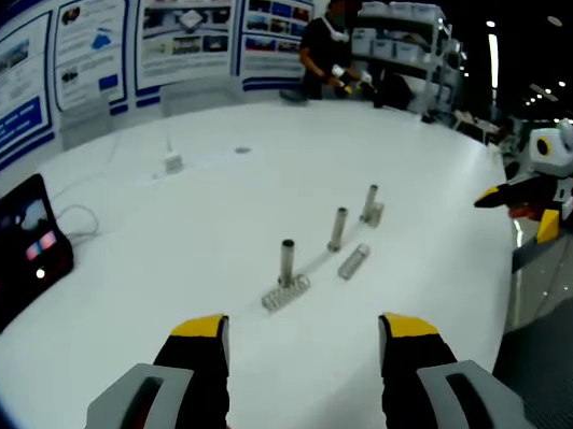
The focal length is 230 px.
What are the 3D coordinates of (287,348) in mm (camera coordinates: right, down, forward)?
(-1, 117, 174)

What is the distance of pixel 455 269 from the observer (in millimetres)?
246

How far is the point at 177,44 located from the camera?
1394 millimetres

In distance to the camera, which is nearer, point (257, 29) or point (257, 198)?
point (257, 198)

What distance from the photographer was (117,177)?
39.6 cm

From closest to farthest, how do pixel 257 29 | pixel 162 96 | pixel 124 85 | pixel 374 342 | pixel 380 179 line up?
1. pixel 374 342
2. pixel 380 179
3. pixel 162 96
4. pixel 124 85
5. pixel 257 29

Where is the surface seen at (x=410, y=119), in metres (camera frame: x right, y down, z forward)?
(0.785, -0.605, 1.210)

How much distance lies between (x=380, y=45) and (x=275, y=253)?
9.194 feet

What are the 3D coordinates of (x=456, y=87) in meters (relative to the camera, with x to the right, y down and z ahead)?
(2.373, -1.808, 2.193)

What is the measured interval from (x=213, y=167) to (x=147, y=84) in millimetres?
1765

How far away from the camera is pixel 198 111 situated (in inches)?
36.47

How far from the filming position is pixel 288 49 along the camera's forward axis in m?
2.09

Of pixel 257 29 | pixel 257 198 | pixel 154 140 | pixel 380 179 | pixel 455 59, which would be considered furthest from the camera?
pixel 455 59

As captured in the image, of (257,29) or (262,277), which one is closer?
(262,277)

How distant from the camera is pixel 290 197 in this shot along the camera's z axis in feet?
1.20

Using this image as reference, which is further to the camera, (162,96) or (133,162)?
(162,96)

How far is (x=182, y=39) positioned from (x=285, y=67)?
1238 millimetres

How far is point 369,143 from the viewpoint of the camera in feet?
2.12

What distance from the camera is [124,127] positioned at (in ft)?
4.97

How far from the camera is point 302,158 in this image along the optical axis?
1.626ft

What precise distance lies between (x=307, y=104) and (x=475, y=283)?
109.1 cm

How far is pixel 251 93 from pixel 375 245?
236.7 cm

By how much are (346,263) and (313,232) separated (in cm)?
7.0
